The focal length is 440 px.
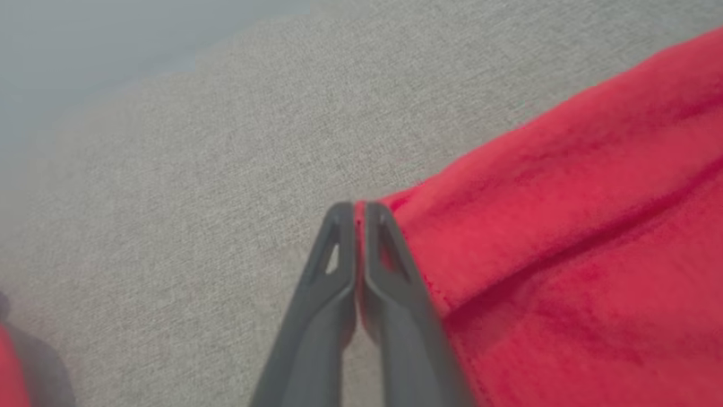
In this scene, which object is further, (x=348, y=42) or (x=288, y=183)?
(x=348, y=42)

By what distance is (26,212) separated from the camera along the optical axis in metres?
0.249

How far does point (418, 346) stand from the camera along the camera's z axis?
0.223ft

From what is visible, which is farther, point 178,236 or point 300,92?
point 300,92

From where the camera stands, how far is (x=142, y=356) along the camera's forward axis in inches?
6.27

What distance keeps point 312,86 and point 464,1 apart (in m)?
0.091

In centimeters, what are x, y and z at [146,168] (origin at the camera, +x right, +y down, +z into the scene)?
(-11.2, -1.8, 22.8)

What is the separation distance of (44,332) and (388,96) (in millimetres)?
177

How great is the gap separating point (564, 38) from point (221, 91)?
0.602 ft

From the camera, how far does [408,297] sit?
7.6 cm

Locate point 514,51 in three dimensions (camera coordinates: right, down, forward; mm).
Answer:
(66, -66, 186)

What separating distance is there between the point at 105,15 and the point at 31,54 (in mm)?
100

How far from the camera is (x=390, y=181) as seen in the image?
167 mm

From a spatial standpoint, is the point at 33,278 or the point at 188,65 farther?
the point at 188,65

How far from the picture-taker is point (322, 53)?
0.241m

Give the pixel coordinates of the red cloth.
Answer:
(645, 202)

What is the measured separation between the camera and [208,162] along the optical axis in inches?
8.37

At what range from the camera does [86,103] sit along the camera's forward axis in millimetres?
334
